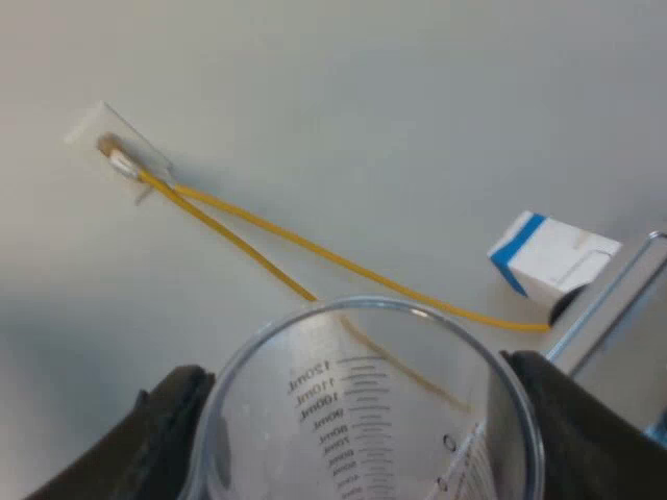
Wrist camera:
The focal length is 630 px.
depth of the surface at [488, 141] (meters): 1.081
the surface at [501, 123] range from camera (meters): 1.079
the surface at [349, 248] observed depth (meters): 1.050
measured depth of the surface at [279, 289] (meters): 1.019
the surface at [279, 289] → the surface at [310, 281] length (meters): 0.054
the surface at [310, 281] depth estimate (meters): 1.040
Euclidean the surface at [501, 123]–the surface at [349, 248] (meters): 0.337
